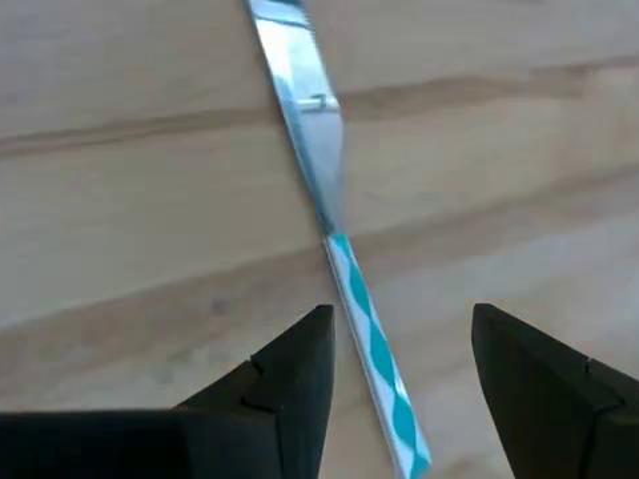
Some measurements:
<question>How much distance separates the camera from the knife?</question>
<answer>around 12.6 cm</answer>
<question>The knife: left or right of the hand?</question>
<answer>left</answer>
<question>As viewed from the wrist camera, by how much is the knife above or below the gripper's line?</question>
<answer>6.3 cm up</answer>
